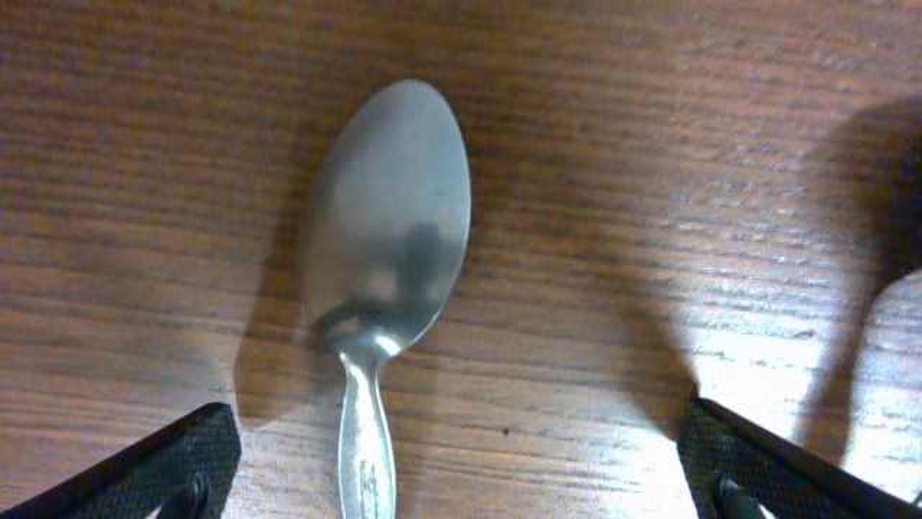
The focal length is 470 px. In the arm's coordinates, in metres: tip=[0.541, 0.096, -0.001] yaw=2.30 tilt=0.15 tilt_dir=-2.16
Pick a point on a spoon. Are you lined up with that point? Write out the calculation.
Spoon: at (385, 224)
Spot straight below the gripper: (458, 417)
Offset right in the image ~ -0.012 m
Offset up in the image ~ 0.043 m
Image right, in the arm's axes = (cos(yaw), sin(yaw)) = (cos(2.30), sin(2.30)) = (-0.666, 0.746)
Image up, in the arm's axes = (-sin(yaw), cos(yaw)) = (-0.746, -0.666)
Move = offset right * image right + offset up * image up = -0.012 * (-0.666, 0.746) + 0.043 * (-0.746, -0.666) = (-0.024, -0.038) m
Target = tip + move = (0.541, 0.096) + (-0.024, -0.038) = (0.517, 0.058) m
Length of the move = sqrt((-0.024)**2 + (-0.038)**2) = 0.045 m
Lined up (within 0.02 m)? 0.045 >= 0.02, so no
